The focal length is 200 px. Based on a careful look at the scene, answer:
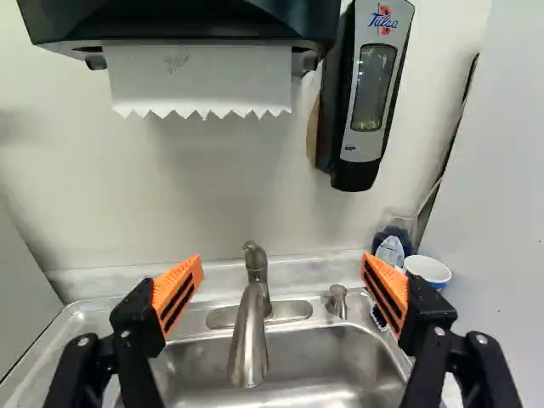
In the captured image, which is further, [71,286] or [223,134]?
[71,286]

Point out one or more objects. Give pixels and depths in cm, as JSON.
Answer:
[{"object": "tap", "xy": [249, 337], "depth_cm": 25.2}]

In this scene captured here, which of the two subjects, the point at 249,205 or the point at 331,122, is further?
the point at 249,205

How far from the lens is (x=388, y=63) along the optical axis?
12.01 inches

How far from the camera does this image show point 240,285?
0.55 metres

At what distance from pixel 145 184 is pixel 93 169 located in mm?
108

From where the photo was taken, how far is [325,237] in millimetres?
553

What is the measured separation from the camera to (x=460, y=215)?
15.82 inches

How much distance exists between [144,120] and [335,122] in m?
0.36

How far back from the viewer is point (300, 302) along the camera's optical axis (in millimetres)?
522

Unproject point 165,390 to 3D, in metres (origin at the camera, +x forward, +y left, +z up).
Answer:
(0.449, 0.260, -0.404)

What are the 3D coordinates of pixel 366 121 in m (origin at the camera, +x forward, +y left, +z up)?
(0.341, -0.146, 0.153)

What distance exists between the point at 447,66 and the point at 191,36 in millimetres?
478

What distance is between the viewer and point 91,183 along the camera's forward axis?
17.12 inches

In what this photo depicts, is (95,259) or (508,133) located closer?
(508,133)

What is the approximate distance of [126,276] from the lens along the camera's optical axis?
1.669ft

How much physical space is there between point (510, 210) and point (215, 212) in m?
0.55

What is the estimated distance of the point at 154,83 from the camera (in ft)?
0.70
